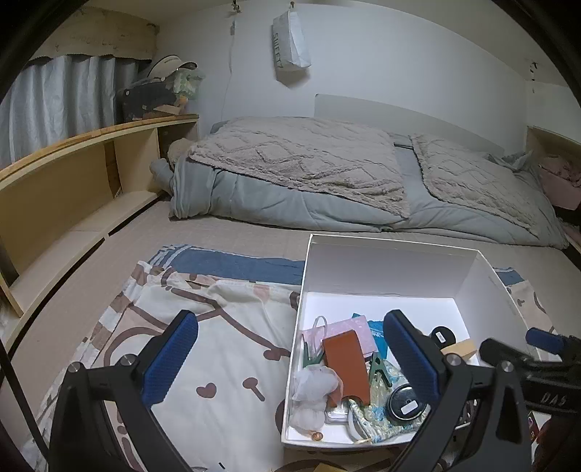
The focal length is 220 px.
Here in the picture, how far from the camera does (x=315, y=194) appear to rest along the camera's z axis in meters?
0.610

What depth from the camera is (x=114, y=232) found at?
1.698 ft

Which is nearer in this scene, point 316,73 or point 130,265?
point 130,265

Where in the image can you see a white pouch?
(291,47)

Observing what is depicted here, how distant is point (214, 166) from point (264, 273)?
36.8cm

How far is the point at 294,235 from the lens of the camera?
0.585 meters

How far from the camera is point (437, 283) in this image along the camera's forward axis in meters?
0.331

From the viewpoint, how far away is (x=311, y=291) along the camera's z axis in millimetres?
375

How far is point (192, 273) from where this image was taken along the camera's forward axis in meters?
0.378

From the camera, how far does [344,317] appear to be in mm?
329

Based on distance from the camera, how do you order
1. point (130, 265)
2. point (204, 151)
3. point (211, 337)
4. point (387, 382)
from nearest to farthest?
point (387, 382) < point (211, 337) < point (130, 265) < point (204, 151)

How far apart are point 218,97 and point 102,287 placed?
94.4 centimetres

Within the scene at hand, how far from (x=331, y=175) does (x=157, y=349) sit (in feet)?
2.052

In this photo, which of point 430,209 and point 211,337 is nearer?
point 211,337

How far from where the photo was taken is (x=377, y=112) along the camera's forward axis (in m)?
0.805

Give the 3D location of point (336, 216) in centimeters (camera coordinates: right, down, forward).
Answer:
(13.4, -9.0, 60.6)

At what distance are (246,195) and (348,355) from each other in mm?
483

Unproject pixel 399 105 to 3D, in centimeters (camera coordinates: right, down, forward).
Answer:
(51.4, -66.1, 77.4)
